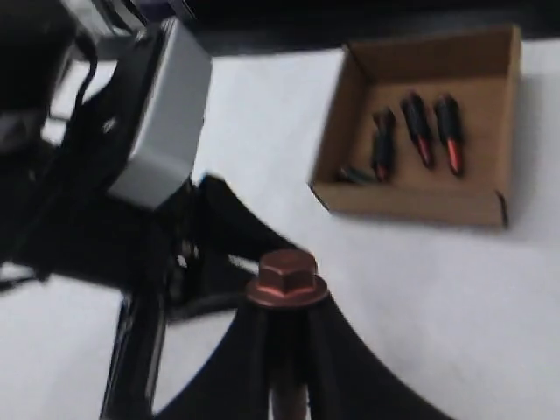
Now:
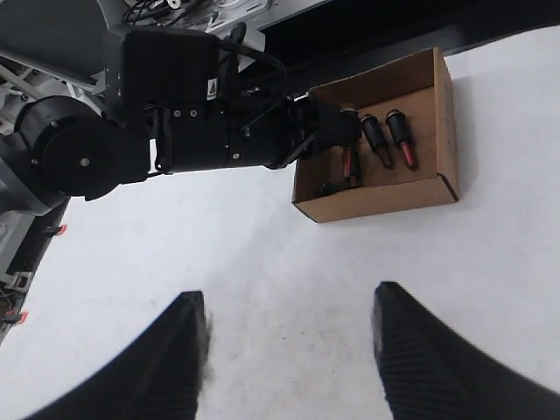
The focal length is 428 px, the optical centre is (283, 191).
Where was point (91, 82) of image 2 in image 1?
out of view
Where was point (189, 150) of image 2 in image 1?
moved
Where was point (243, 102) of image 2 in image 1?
moved
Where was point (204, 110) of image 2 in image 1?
moved
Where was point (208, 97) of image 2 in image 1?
moved
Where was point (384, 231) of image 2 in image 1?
[408, 240]
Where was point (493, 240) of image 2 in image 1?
[542, 283]
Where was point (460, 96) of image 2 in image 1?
[532, 96]
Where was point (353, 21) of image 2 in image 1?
out of view
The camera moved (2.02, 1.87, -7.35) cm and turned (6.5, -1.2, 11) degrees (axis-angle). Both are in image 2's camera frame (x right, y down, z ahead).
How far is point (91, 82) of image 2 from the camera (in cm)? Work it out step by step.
In image 1: out of view, so can't triangulate
Depth by eye: about 125.4 cm
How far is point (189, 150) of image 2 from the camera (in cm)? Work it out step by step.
In image 1: it moved, so can't triangulate
Depth by eye: about 33.8 cm
